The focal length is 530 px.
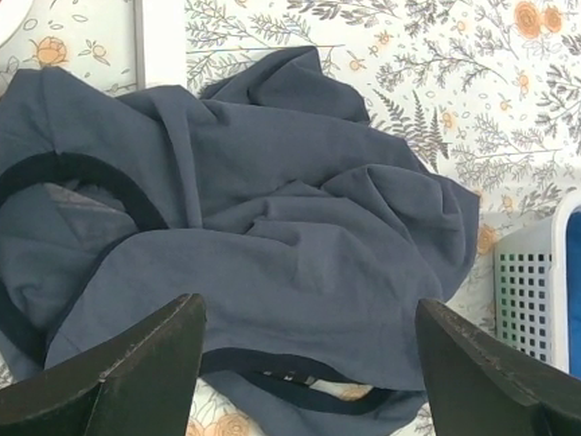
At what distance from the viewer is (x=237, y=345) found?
34.0 cm

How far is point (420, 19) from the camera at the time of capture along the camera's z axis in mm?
487

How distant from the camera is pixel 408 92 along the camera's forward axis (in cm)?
47.6

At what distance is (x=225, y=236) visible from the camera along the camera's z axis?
1.050 ft

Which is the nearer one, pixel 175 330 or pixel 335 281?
pixel 175 330

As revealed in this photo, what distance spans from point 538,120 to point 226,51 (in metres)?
0.342

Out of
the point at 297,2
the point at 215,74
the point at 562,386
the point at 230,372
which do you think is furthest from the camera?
the point at 297,2

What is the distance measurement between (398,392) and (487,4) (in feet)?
1.267

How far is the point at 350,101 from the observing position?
16.14 inches

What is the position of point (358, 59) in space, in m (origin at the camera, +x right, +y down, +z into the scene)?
(0.058, -0.135, 0.455)

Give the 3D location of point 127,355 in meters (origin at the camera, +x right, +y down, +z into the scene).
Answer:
(-0.030, 0.025, 0.097)

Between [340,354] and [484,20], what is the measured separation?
1.201 ft

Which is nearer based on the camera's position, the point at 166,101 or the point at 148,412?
the point at 148,412

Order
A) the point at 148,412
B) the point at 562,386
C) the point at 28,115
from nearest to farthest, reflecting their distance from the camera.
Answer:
the point at 562,386 → the point at 148,412 → the point at 28,115

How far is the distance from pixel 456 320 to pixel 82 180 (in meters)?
0.277

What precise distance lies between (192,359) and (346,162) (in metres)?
0.267

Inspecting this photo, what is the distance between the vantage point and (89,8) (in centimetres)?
36.4

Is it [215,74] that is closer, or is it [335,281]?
[335,281]

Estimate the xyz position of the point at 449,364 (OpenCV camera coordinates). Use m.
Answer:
(0.035, 0.032, 0.112)

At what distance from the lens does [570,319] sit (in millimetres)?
431

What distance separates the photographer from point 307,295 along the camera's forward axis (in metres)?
0.354

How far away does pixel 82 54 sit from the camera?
36.0 cm

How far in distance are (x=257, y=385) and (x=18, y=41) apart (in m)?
0.276
